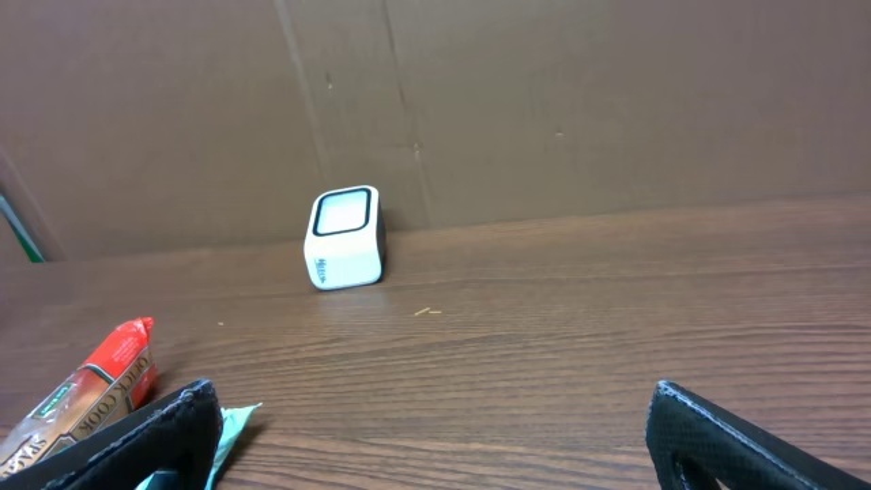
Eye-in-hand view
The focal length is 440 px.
**If this photo were flipped vertically, top to bottom, would the long orange packet at pixel (101, 394) be on the right or left side of the white barcode scanner?**
Left

**Sweeping your gaze from the left side of the picture, which of the white barcode scanner or the long orange packet at pixel (101, 394) would you notice earlier?**
The long orange packet

**Rebuilding this photo as paper cutout layers, should the long orange packet at pixel (101, 394) be placed in front of the white barcode scanner?**
Yes

